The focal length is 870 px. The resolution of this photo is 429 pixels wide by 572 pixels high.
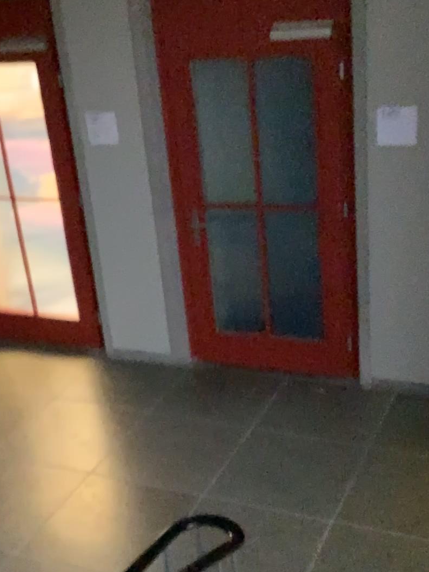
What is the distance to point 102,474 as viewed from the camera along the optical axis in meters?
4.70

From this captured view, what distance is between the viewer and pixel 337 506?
4.22 meters

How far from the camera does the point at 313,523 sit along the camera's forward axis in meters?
4.12

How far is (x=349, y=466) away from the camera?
453 centimetres

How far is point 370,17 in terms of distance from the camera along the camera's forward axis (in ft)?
14.7

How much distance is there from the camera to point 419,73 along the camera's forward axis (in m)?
4.50

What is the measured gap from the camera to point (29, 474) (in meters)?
4.76
